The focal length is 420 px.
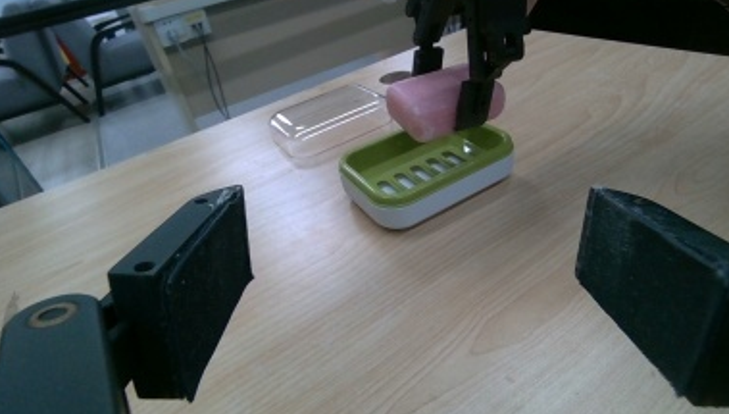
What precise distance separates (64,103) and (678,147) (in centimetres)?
301.4

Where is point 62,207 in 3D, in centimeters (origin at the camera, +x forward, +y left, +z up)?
(46.2, 33.3, 0.0)

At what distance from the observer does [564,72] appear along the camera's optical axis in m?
0.494

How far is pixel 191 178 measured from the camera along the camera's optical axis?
0.460 metres

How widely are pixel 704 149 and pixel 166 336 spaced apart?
1.352 ft

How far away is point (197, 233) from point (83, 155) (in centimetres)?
241.1

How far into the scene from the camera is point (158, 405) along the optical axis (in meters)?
0.245

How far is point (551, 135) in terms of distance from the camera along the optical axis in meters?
0.389

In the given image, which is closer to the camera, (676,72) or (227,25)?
(676,72)

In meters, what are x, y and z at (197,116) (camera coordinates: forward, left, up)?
(1.482, 0.592, 0.320)

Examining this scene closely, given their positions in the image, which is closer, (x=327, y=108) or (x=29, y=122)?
(x=327, y=108)

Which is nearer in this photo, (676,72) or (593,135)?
(593,135)

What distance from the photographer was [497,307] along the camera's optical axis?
0.828 feet

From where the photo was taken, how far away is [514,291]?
0.259 metres

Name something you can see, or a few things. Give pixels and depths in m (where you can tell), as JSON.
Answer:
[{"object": "bar", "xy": [439, 104], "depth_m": 0.291}, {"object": "clear lid", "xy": [329, 118]}, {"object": "green soap dish", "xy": [426, 172]}]

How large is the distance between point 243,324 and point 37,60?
289.1 centimetres

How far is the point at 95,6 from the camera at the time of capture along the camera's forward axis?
3.258ft

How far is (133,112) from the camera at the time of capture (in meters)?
2.422
